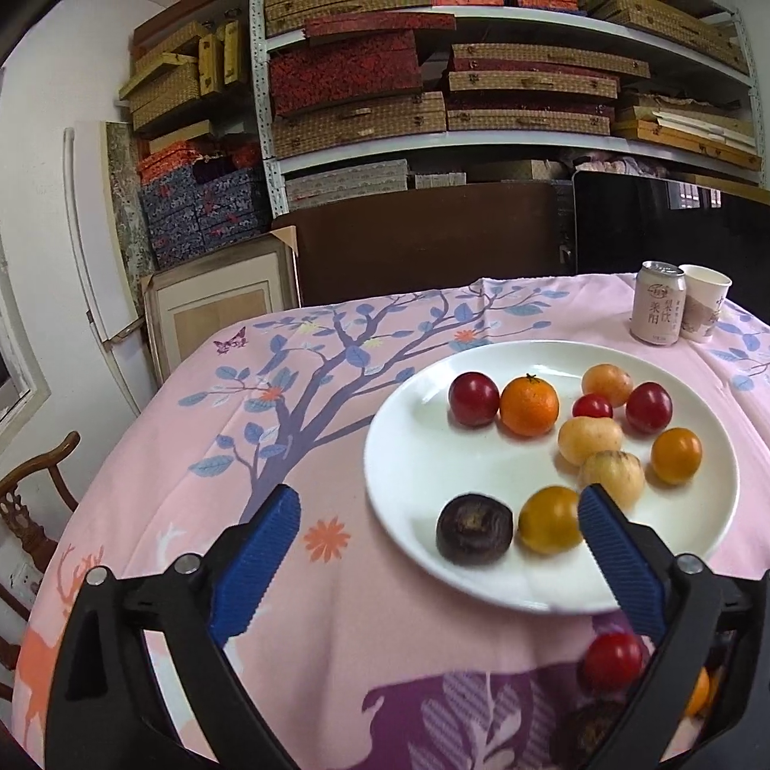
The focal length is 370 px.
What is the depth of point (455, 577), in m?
0.149
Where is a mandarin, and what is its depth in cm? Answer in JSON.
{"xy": [528, 404], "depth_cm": 25.0}
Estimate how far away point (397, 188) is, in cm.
101.5
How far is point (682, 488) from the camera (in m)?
0.199
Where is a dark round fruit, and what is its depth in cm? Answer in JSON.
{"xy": [474, 530], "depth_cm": 17.7}
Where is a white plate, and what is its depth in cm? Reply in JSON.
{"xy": [408, 474], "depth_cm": 24.0}
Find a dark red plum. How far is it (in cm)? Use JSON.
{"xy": [474, 398], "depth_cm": 26.7}
